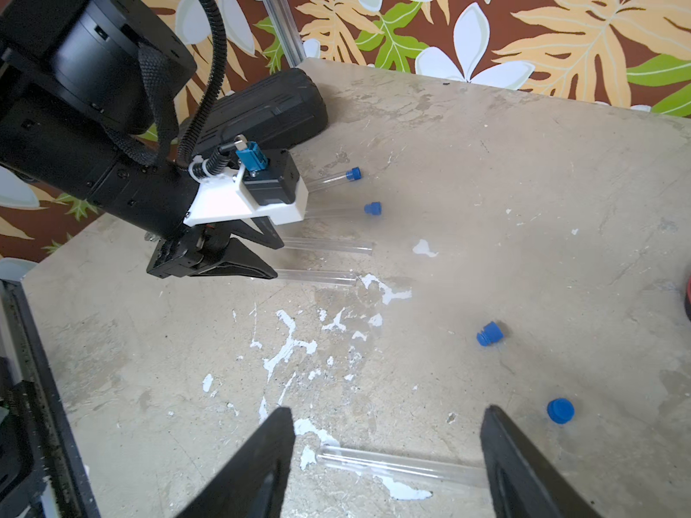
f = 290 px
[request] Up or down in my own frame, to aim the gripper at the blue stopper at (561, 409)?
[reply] down
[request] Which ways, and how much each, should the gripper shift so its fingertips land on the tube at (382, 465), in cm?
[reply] 0.3 cm left, then 16.1 cm down, then 8.0 cm forward
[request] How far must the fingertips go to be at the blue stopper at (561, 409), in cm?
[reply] 19.2 cm
